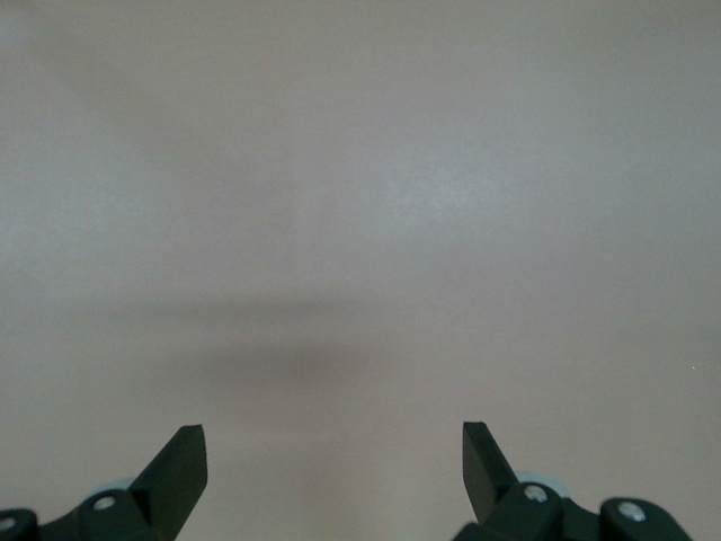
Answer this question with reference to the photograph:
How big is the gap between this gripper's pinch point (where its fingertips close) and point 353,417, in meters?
0.502

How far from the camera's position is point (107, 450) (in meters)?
0.656

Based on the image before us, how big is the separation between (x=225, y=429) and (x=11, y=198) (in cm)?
46.0

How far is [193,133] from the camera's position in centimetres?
61.0

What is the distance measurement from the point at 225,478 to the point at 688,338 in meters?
0.707

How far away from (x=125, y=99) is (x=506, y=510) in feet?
2.274

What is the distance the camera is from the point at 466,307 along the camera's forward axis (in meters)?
0.622

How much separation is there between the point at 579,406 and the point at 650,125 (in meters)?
0.404

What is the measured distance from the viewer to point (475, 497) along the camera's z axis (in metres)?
0.130

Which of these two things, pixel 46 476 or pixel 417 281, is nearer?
pixel 417 281

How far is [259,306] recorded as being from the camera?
2.071 ft

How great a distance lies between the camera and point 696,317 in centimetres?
61.1

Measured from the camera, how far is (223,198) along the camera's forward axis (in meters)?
0.618

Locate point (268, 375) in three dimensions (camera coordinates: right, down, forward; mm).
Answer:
(-139, 152, 640)

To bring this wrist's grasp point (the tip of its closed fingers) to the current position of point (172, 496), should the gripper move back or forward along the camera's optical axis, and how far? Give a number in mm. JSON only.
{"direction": "back", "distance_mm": 39}

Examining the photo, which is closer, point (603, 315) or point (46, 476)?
point (603, 315)

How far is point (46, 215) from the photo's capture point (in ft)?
2.061

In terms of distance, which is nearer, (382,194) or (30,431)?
(382,194)

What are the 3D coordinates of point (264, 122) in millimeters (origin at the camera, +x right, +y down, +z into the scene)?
(-138, -209, 605)

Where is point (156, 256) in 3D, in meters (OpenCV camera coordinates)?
(-0.301, -0.023, 0.629)

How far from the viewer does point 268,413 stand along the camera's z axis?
645mm

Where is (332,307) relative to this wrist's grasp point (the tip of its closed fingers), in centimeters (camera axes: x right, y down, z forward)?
(-3.3, -1.0, 46.5)

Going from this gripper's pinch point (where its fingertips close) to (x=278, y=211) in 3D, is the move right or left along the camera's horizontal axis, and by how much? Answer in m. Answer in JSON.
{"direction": "left", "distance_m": 0.109}

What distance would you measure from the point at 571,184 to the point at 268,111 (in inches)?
16.99

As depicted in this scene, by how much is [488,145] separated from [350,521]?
0.587 meters
